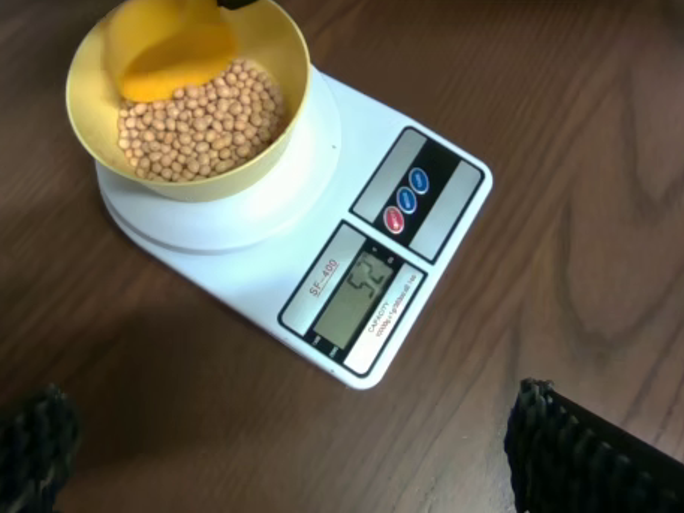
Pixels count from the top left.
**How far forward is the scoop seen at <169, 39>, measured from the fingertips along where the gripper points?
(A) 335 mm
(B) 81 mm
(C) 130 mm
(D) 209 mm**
D

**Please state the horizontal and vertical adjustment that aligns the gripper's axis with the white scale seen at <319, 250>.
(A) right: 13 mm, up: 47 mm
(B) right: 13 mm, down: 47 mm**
B

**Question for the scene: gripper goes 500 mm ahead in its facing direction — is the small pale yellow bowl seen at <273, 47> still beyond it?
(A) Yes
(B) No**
B

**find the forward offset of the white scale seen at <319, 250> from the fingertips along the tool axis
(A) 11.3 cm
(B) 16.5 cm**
B

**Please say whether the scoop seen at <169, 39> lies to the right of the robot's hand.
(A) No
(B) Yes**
A

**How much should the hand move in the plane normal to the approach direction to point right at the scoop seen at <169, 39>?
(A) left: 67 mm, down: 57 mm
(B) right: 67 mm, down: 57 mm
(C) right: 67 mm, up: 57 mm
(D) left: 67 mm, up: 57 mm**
D

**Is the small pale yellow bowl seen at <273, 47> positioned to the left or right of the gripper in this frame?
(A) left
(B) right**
A

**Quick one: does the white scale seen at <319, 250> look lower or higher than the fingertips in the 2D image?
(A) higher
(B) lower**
A

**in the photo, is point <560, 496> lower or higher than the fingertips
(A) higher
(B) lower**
B

